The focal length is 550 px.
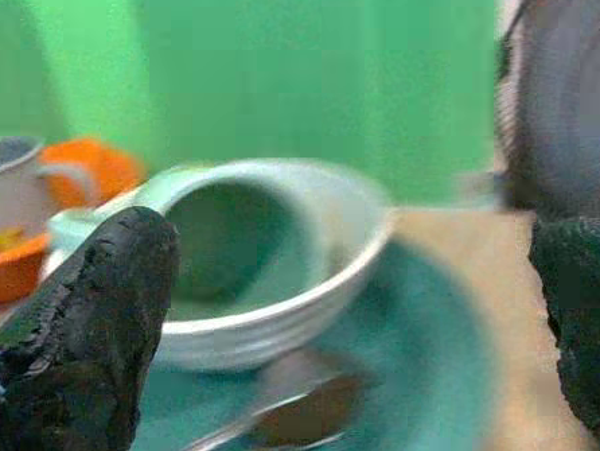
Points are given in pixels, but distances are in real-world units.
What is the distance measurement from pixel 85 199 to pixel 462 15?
11.00 inches

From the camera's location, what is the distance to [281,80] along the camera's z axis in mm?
393

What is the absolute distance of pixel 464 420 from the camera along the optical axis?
0.205 meters

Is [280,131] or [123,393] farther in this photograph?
[280,131]

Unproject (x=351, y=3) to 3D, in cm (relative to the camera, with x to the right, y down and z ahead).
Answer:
(3.5, -15.0, 35.8)

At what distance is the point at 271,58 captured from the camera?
0.387 meters

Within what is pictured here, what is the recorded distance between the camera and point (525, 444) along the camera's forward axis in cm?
21.8

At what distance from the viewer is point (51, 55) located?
42.7 cm

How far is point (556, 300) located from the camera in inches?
3.57

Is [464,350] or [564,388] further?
[464,350]

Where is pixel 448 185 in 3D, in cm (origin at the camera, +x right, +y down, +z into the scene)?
(11.0, -3.0, 39.9)

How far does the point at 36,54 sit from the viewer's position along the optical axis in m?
0.430

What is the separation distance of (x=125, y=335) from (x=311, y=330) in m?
0.153

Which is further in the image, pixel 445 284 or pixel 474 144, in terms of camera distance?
pixel 474 144

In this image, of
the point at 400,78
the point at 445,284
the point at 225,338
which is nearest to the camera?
the point at 225,338

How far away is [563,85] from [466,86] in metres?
0.303

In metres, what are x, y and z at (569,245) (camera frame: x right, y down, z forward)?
(0.043, 0.003, 0.086)

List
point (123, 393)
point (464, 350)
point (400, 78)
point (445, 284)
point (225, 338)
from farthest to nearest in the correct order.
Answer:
point (400, 78), point (445, 284), point (464, 350), point (225, 338), point (123, 393)

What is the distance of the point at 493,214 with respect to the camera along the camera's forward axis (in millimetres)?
390

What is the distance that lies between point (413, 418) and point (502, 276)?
0.136 m

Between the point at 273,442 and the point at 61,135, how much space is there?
344 mm

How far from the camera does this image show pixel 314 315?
21.7cm

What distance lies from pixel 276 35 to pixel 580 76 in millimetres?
389
